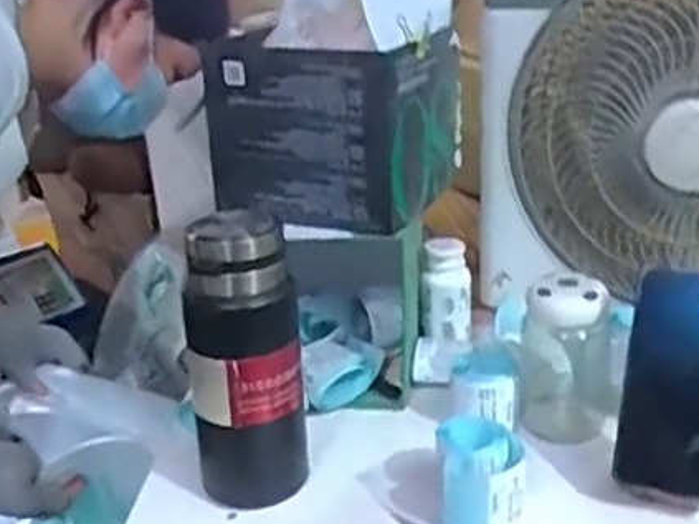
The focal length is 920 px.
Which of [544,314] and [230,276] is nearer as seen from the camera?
[230,276]

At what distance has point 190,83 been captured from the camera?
1.04m

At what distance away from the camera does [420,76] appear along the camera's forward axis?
0.74 m

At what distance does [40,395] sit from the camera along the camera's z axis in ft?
3.20

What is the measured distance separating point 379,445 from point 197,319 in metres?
0.21

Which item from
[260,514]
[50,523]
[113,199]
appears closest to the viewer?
[260,514]

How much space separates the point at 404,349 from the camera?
845mm

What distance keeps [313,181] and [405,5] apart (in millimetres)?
162

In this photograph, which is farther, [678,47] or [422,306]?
[422,306]

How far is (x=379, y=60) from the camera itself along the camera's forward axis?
70.6cm

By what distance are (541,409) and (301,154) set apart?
0.30 meters

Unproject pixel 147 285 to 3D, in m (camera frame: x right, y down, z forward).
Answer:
(-0.315, 0.036, 1.459)

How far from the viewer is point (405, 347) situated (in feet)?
2.78

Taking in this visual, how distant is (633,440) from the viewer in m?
0.65

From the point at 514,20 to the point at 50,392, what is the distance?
23.60 inches

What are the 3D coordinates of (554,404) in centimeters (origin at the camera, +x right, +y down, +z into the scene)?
(17.8, 12.3, 79.4)

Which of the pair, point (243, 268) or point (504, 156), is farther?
point (504, 156)

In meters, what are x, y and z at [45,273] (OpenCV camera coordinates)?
(-0.492, 0.019, 1.517)

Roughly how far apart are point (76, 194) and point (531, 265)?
1.07 metres

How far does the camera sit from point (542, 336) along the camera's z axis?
2.472 ft

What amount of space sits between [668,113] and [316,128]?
0.977 feet

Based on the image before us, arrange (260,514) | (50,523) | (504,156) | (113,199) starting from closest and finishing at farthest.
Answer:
(260,514) → (504,156) → (50,523) → (113,199)

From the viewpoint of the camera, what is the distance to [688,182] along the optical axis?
30.75 inches
